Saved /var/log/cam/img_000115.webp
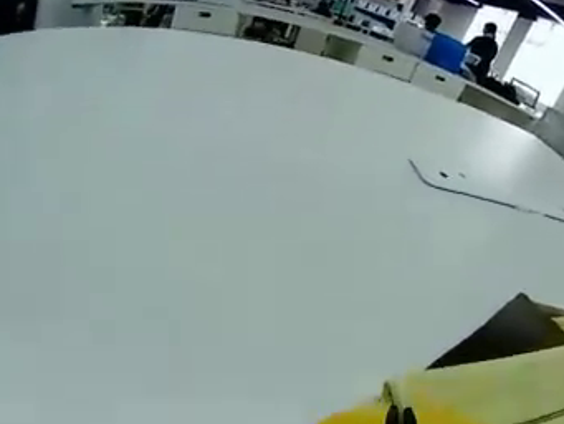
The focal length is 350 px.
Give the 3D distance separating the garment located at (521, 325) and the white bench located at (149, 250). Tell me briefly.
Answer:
About 210 millimetres, straight-line.
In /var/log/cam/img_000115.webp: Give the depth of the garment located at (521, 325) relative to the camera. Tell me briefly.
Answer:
Roughly 159 millimetres from the viewpoint.
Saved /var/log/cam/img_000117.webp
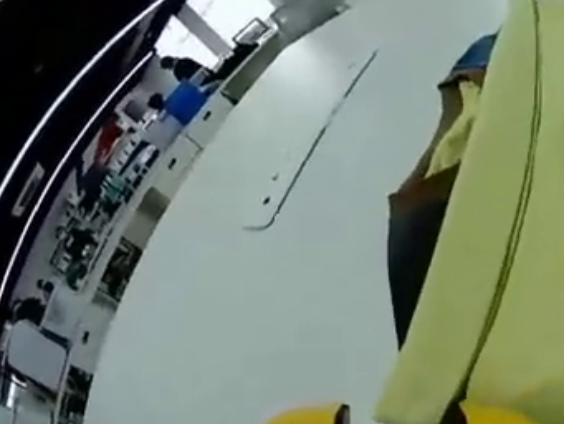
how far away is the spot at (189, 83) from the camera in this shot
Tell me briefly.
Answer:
The depth is 2374 millimetres.
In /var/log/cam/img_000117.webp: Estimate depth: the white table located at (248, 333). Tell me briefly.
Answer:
Roughly 255 millimetres from the viewpoint.
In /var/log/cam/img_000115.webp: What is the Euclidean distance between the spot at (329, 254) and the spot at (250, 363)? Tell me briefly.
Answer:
Roughly 84 millimetres.
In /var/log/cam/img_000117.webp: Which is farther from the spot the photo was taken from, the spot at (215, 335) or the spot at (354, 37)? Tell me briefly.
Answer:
The spot at (354, 37) is the farther one.
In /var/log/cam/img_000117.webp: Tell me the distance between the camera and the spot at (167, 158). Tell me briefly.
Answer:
The camera is 2141 millimetres from the spot at (167, 158).
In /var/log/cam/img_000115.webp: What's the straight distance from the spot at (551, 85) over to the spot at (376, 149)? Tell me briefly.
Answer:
Roughly 5557 millimetres.
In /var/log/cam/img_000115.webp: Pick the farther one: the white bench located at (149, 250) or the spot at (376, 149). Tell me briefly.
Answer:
The spot at (376, 149), by depth.
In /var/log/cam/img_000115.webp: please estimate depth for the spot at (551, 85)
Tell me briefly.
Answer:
I'd say 3886 millimetres.
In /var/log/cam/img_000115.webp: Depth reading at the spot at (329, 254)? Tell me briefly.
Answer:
About 193 millimetres.
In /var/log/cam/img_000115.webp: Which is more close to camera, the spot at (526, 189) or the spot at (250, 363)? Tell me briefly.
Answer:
The closer one is the spot at (250, 363).
